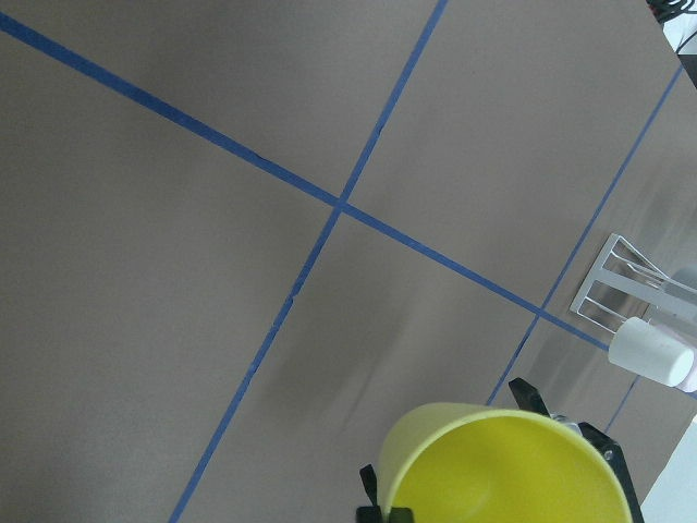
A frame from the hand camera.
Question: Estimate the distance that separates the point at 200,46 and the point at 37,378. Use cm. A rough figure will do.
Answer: 29 centimeters.

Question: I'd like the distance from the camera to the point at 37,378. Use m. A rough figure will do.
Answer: 0.40 meters.

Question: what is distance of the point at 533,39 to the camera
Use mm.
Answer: 549 millimeters.

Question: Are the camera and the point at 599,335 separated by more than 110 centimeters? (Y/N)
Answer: N.

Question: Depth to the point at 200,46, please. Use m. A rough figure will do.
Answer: 0.38 meters.

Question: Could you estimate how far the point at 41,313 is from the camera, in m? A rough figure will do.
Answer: 0.39 meters.

